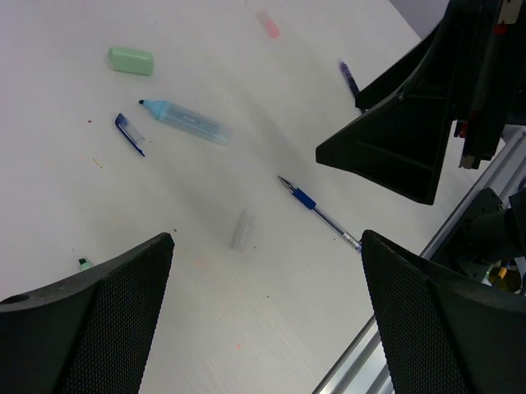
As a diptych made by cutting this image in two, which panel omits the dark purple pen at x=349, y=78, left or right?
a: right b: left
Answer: b
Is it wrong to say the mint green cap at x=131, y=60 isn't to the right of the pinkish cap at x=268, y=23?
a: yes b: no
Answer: b
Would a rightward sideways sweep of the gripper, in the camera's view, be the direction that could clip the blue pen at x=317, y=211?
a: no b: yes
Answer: b
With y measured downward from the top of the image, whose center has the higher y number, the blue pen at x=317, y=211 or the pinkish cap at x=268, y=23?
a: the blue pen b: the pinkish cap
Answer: a
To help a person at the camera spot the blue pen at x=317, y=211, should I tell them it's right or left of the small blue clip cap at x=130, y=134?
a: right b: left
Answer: a
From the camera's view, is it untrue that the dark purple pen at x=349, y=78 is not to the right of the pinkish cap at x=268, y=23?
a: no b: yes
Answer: b
